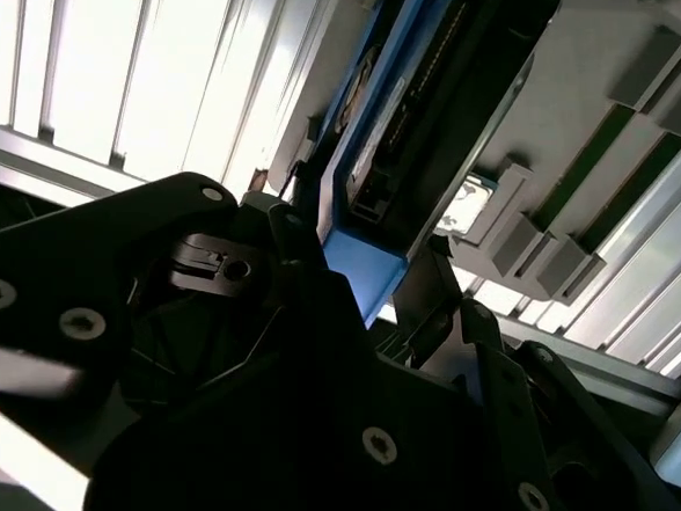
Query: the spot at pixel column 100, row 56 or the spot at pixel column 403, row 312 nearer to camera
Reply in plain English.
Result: The spot at pixel column 403, row 312, it seems.
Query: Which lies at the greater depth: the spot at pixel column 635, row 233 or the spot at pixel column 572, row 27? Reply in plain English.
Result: I think the spot at pixel column 635, row 233.
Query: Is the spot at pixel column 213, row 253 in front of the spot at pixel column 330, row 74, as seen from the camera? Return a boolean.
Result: true
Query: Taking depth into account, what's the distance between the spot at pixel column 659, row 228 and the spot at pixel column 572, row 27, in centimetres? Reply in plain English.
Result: About 14.7 cm, straight-line.
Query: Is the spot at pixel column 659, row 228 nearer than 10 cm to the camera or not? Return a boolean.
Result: false
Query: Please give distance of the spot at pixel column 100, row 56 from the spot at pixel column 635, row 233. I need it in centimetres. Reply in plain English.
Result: Best guess: 33.2 cm.
